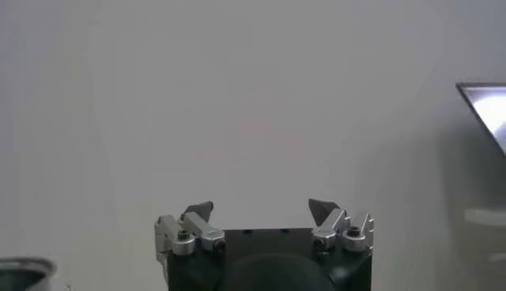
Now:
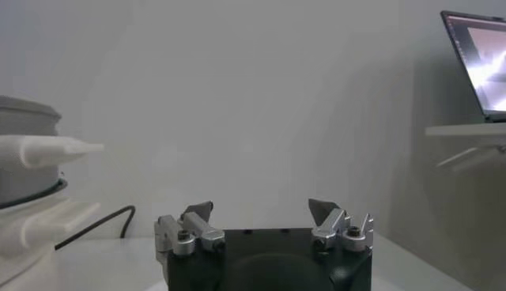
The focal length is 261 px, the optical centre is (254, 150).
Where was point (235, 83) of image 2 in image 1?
[246, 174]
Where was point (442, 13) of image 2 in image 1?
[458, 85]
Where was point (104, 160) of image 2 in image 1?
[113, 267]
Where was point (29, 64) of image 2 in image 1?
[45, 173]
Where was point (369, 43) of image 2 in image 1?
[384, 120]
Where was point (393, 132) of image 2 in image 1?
[425, 212]
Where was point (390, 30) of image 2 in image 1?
[403, 104]
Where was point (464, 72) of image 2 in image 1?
[497, 148]
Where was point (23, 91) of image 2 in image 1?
[37, 200]
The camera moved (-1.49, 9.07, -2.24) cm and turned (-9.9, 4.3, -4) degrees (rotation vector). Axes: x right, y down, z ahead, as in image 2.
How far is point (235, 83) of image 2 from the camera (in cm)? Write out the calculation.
In image 1: (246, 174)
Lens distortion: small
Without the rotation = (246, 174) rotated by (9.9, -4.3, 4) degrees = (226, 128)
Shift in y = 128 - 83 = 45 px
Pixels from centre = 128 - 150 = -22 px
Depth = (focal length · move down - pixels from centre · move ahead) / shift = (261 · 9.07 - (-22) · (-2.24)) / 45 = (2367.27 - 49.28) / 45 = 2317.99 / 45 = 51.5 cm
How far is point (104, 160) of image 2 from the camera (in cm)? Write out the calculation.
In image 1: (113, 267)
Lens distortion: small
Without the rotation = (113, 267) rotated by (9.9, -4.3, 4) degrees = (89, 210)
Shift in y = 210 - 160 = 50 px
Pixels from centre = 210 - 150 = 60 px
Depth = (focal length · move down - pixels from centre · move ahead) / shift = (261 · 9.07 - 60 · (-2.24)) / 50 = (2367.27 - (-134.4)) / 50 = 2501.67 / 50 = 50.0 cm
